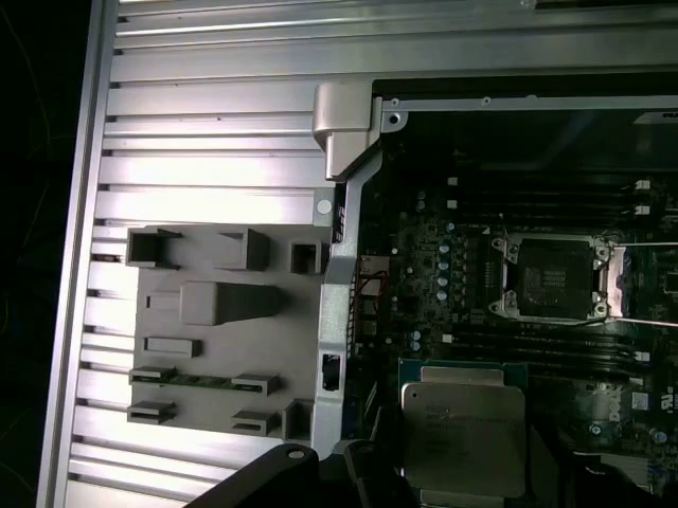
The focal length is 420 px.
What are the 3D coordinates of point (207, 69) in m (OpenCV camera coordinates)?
(-0.135, -0.200, 0.432)

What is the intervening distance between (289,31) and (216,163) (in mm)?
151

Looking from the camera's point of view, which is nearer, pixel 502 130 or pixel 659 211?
pixel 502 130

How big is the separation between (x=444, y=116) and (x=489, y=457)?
0.181 metres

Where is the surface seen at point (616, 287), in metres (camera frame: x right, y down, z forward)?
(0.213, 0.019, 0.319)

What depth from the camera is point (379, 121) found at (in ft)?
0.761

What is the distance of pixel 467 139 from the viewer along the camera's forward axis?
0.278 metres

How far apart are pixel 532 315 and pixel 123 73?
18.74 inches

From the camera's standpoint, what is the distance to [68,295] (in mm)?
435

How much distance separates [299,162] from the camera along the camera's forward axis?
401 mm

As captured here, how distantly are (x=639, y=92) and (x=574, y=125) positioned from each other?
3.4 cm

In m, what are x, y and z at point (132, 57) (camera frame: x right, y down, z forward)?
(-0.222, -0.222, 0.452)

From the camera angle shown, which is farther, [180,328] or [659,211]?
[180,328]

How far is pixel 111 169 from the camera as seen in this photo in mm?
444

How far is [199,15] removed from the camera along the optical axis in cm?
44.0

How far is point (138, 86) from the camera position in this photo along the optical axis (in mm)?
449

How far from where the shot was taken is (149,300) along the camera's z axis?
1.333 ft

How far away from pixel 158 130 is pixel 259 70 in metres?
0.123

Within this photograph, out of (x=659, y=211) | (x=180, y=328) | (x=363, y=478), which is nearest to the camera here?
(x=363, y=478)

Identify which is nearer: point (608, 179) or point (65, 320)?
point (608, 179)

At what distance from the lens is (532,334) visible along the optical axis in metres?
0.335

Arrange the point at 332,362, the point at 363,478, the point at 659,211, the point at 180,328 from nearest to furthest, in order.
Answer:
1. the point at 363,478
2. the point at 332,362
3. the point at 659,211
4. the point at 180,328

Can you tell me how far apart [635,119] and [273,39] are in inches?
12.95
